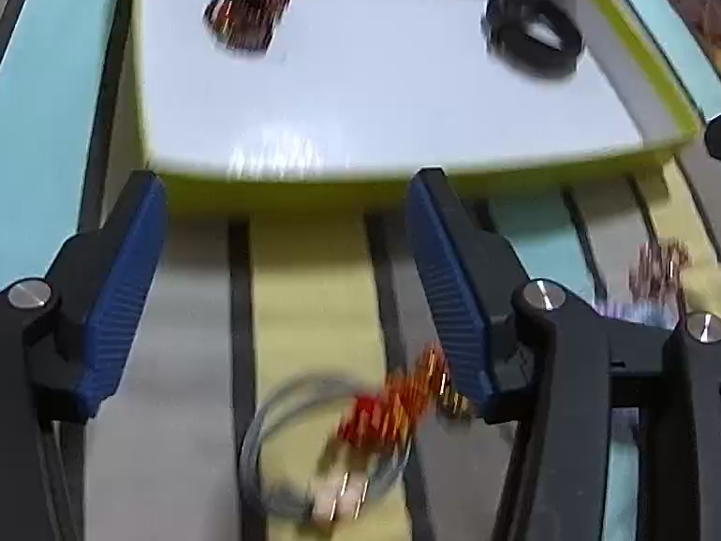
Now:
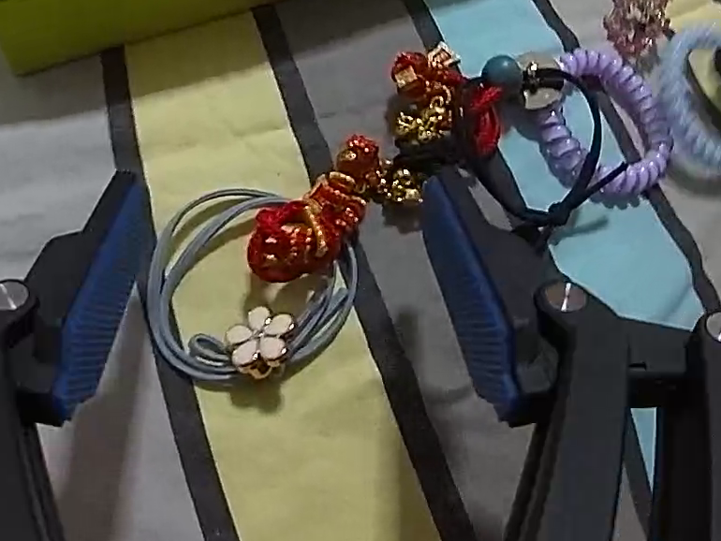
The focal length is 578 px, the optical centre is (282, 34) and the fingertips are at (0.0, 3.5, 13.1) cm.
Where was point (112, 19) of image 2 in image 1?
[247, 198]
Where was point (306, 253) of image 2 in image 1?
[373, 432]
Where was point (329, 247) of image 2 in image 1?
[391, 431]
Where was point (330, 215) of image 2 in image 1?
[397, 403]
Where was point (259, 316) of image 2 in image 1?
[331, 482]
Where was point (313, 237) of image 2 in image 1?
[381, 419]
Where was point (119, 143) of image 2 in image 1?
[237, 310]
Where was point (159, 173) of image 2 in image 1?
[269, 345]
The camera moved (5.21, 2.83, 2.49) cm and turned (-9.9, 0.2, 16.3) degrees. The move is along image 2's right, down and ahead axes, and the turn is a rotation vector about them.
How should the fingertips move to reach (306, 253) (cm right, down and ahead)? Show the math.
Same point in image 1: (373, 432)
Lens distortion: too large to triangulate
Depth ≈ 12.9 cm
Right of the camera ≈ 0.6 cm
Down from the camera ≈ 5.1 cm
Offset = (right, down, depth) − fingertips = (0.6, 5.1, 12.9) − (0.0, 3.5, 13.1) = (0.6, 1.6, -0.2) cm
Between the fingers? maybe
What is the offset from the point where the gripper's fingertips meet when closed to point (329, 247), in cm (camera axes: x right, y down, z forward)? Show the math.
Same point in image 1: (391, 431)
Lens distortion: too large to triangulate
Depth ≈ 13.2 cm
Right of the camera ≈ 1.1 cm
Down from the camera ≈ 5.1 cm
Offset = (right, down, depth) − fingertips = (1.1, 5.1, 13.2) − (0.0, 3.5, 13.1) = (1.1, 1.6, 0.1) cm
Between the fingers? maybe
